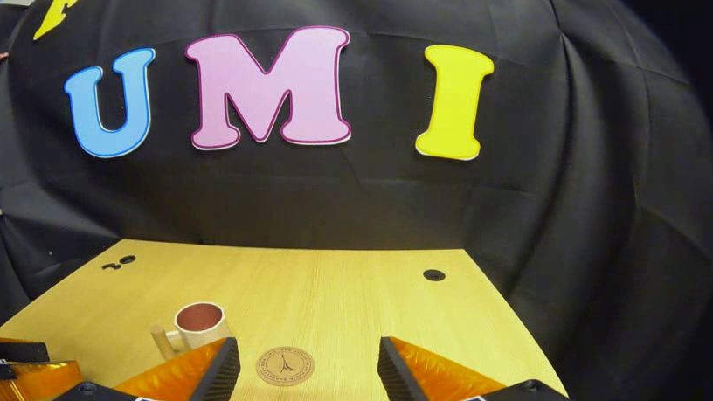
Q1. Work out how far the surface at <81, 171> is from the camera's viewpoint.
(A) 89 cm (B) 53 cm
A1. (B) 53 cm

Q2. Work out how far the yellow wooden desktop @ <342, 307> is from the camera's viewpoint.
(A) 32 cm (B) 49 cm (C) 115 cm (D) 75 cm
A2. (B) 49 cm

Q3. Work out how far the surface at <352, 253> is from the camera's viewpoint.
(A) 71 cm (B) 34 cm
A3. (A) 71 cm

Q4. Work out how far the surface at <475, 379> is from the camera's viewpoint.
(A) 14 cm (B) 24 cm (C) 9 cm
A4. (C) 9 cm

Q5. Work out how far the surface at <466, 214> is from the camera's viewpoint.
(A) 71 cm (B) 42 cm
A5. (A) 71 cm

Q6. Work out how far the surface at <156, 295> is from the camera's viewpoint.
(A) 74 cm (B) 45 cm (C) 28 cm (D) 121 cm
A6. (B) 45 cm

